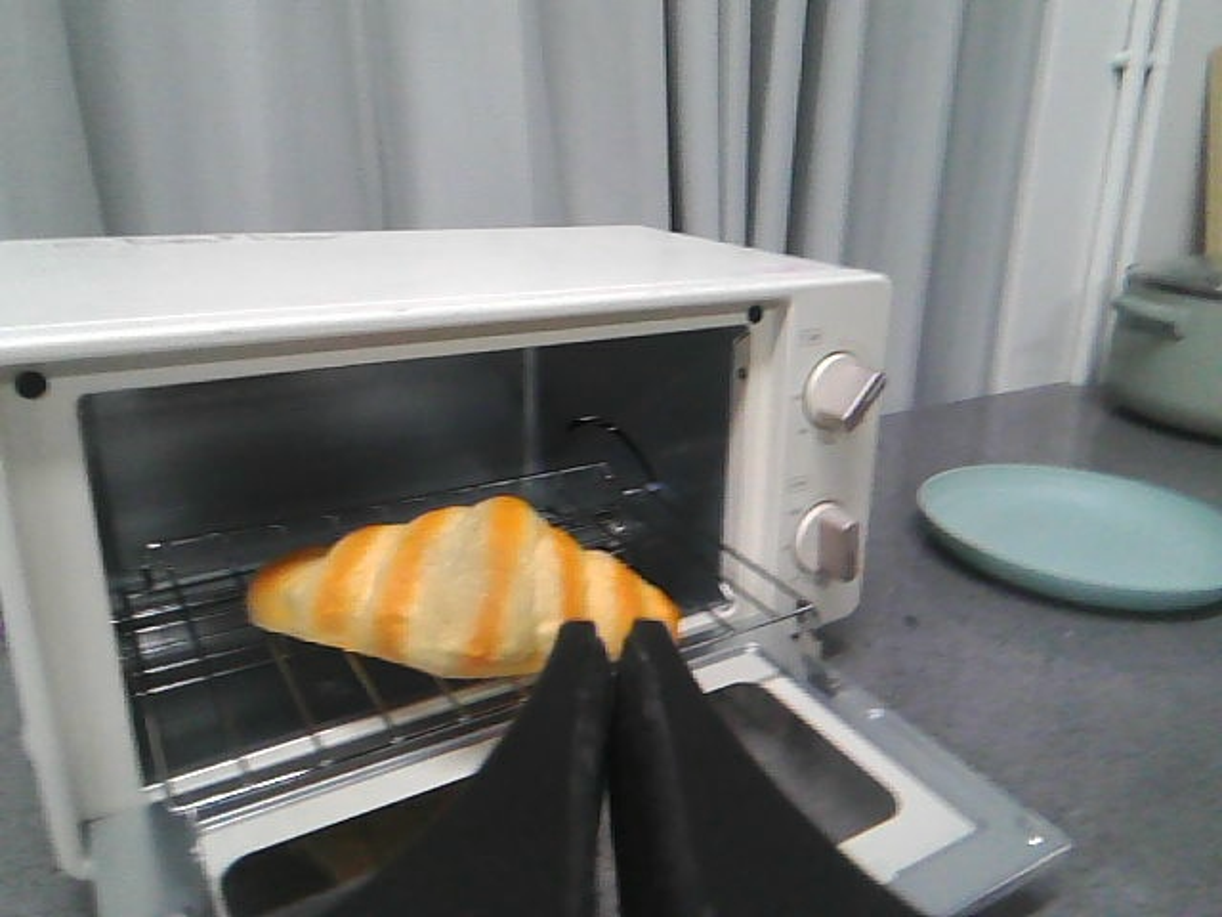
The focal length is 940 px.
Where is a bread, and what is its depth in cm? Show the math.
Location: (461, 591)
Endpoints: (273, 632), (621, 563)
Apparent size = sqrt((621 - 273)**2 + (632 - 563)**2) = 355 px
True size ~ 13.1 cm
Depth = focal length * true size / apparent size = 940 * 13.1 / 355 = 34.7 cm
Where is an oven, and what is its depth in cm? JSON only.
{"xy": [596, 411], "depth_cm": 51.3}
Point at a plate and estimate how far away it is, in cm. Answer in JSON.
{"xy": [1062, 533], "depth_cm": 60.1}
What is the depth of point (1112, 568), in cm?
56.1
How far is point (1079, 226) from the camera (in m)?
0.937
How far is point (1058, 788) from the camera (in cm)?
38.8
